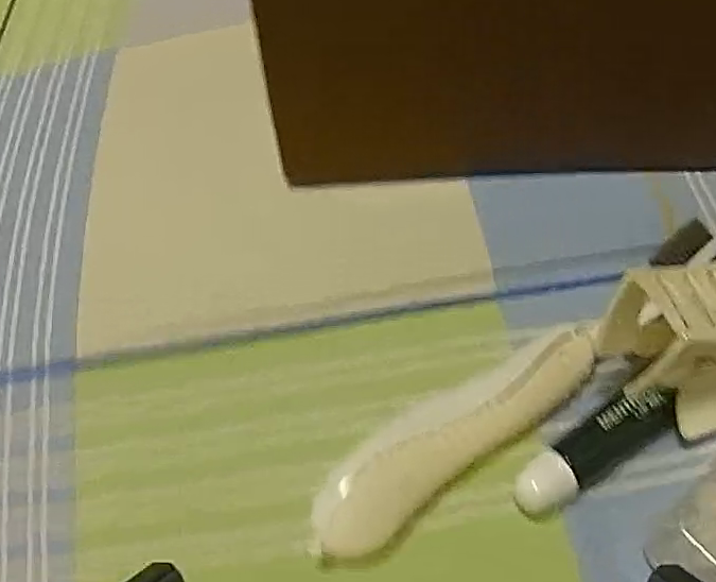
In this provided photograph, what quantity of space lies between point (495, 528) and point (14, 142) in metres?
0.258

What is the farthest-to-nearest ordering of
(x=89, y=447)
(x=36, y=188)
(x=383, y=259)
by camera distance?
(x=36, y=188)
(x=383, y=259)
(x=89, y=447)

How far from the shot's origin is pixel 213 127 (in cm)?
31.7

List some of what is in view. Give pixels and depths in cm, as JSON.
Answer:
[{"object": "checked tablecloth", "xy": [0, 236], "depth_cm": 29.3}]

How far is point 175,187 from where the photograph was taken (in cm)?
29.9

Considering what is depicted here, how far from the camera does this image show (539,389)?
0.229m

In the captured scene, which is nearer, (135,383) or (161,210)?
(135,383)

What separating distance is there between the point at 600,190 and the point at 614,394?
0.293ft

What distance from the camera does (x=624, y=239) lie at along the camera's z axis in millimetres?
271

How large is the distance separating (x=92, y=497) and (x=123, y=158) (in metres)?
0.143

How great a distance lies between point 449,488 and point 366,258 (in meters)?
0.088

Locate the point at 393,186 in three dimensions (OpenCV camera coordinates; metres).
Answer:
(0.013, -0.039, 0.291)

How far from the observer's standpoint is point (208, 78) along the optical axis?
33.5 cm

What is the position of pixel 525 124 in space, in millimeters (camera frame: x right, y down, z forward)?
(57, -59, 268)

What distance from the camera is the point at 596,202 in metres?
0.281

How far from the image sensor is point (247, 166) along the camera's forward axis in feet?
0.993

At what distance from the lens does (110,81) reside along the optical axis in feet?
1.117

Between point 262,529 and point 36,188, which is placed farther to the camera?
point 36,188
